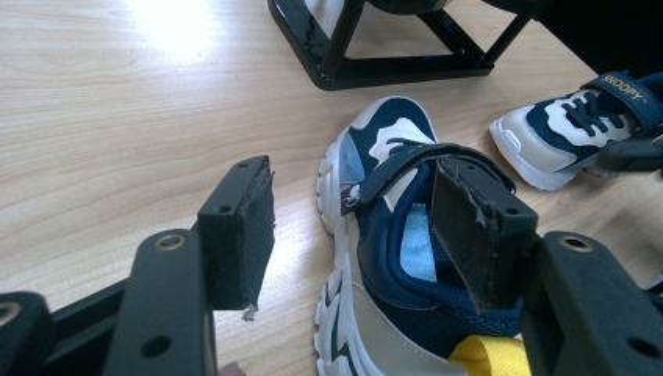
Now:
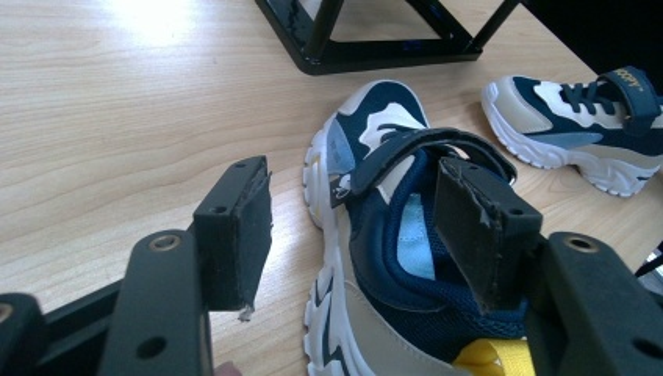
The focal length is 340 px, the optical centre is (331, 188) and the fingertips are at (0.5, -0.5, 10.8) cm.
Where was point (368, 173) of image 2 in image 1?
[376, 183]
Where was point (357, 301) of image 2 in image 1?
[363, 301]
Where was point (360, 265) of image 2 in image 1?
[366, 268]
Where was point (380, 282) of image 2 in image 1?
[383, 283]
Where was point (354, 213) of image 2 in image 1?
[362, 221]
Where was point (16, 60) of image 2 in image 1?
[63, 79]
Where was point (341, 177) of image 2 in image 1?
[351, 187]
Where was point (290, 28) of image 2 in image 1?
[306, 46]
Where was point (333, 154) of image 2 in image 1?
[345, 166]
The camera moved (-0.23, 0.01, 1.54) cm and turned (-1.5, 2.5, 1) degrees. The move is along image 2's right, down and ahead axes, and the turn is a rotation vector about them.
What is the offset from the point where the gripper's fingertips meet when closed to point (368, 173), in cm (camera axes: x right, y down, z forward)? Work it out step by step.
Same point in image 1: (376, 183)
Lens distortion: small
Without the rotation = (376, 183) rotated by (1.5, -2.5, -1) degrees = (361, 173)
Parallax in x = 361 - 368 = -7 px, too small to triangulate
Depth ≈ 15.9 cm
Right of the camera = (x - centre x) * depth / focal length = (368 - 331) * 15.9 / 340 = 1.7 cm
Down from the camera = (y - centre y) * depth / focal length = (173 - 188) * 15.9 / 340 = -0.7 cm
Offset = (right, down, depth) - fingertips = (1.7, -0.7, 15.9) - (0.5, -0.5, 10.8) = (1.2, -0.2, 5.1) cm
Between the fingers? no
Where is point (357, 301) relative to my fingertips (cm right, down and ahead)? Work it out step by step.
Same point in image 1: (363, 301)
Lens distortion: small
Without the rotation = (363, 301) rotated by (1.5, -2.5, -1) degrees = (350, 290)
Parallax in y = 290 - 301 = -11 px
Pixels from centre = 290 - 188 = 102 px
Depth = (focal length * move down - pixels from centre * move ahead) / parallax = (340 * 0.01 - 102 * 1.54) / (-11) = (3.4 - 157.08) / (-11) = -153.68 / (-11) = 14.0 cm
Right of the camera = (x - centre x) * depth / focal length = (357 - 331) * 14.0 / 340 = 1.1 cm
Down from the camera = (y - centre y) * depth / focal length = (301 - 188) * 14.0 / 340 = 4.7 cm
Offset = (right, down, depth) - fingertips = (1.1, 4.7, 14.0) - (0.5, -0.5, 10.8) = (0.6, 5.2, 3.2) cm
Between the fingers? no
